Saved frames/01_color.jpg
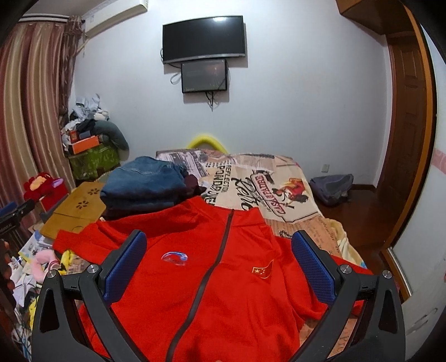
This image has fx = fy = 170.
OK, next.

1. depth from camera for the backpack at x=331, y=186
4.3 ft
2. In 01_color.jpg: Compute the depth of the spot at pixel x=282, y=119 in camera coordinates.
4.6 ft
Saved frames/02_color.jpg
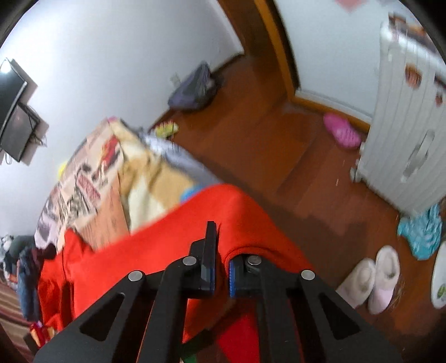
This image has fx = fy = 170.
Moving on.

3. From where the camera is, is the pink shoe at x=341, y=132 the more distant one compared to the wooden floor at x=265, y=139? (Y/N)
N
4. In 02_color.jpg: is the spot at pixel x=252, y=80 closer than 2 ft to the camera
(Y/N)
N
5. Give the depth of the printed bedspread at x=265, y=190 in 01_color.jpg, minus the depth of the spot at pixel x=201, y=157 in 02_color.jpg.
-1.1 ft
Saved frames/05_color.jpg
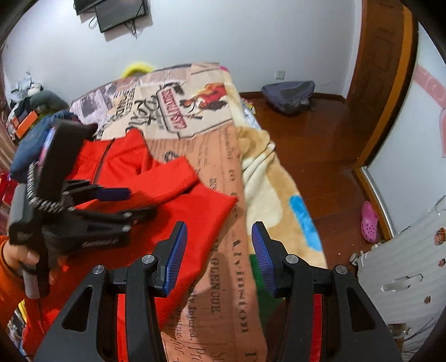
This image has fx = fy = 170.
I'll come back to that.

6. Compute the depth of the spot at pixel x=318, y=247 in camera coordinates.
0.7 ft
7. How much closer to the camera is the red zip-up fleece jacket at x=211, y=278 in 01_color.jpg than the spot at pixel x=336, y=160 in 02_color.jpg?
1.2 ft
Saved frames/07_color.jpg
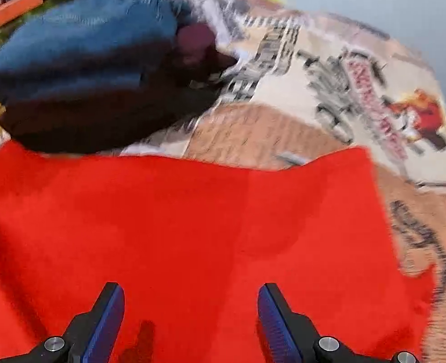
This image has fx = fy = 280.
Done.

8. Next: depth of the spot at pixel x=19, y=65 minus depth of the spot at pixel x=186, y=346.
0.3 ft
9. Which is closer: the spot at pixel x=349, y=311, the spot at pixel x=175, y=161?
The spot at pixel x=349, y=311
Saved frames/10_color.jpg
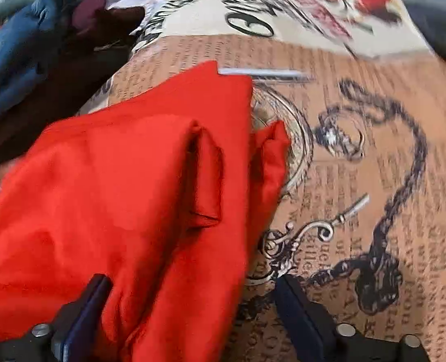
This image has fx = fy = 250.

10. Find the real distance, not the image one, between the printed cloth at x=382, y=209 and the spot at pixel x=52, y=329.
0.5 ft
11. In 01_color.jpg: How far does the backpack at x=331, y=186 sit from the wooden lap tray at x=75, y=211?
6.1 ft
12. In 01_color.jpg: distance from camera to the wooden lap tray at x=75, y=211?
2.1 ft
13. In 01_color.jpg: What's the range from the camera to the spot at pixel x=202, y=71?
4.0 ft
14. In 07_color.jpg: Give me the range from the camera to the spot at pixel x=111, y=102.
0.9 ft
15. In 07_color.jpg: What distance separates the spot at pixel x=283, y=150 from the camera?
1.0 ft
